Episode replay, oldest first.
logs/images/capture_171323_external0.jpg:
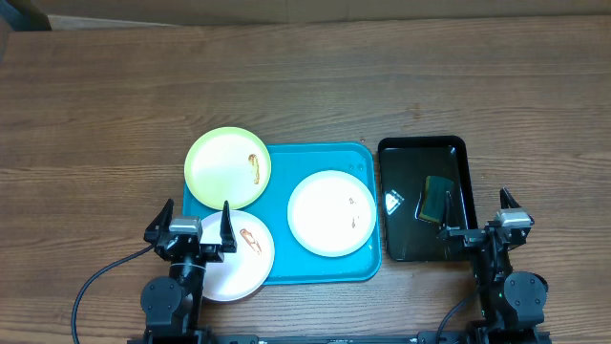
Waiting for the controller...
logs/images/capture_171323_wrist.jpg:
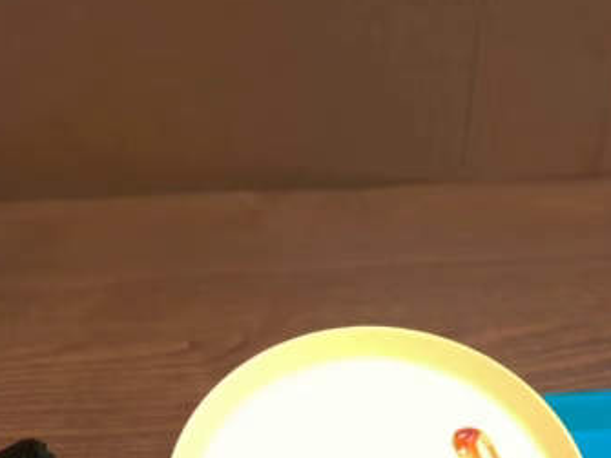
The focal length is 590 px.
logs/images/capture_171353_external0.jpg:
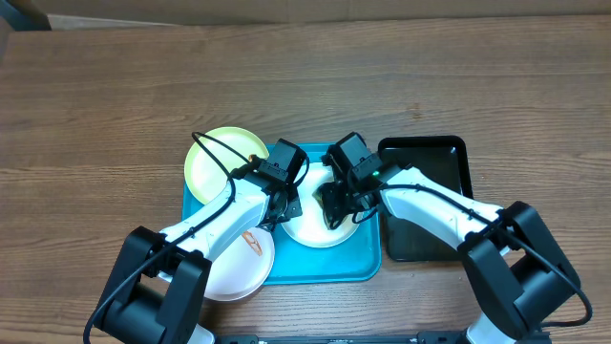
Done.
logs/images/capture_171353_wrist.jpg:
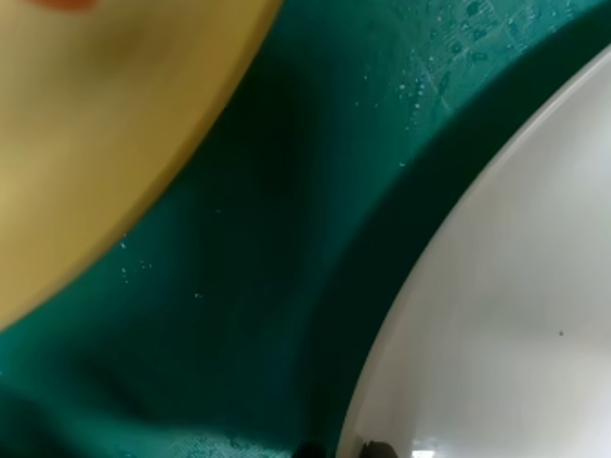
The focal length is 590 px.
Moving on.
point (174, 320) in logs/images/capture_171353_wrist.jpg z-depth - 9.7 centimetres
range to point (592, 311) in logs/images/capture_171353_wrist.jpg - 9.1 centimetres
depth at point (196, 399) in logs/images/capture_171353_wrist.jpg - 10.0 centimetres
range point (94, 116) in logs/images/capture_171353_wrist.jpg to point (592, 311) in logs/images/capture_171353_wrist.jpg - 8.0 centimetres
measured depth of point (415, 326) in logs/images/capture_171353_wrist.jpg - 9.1 centimetres
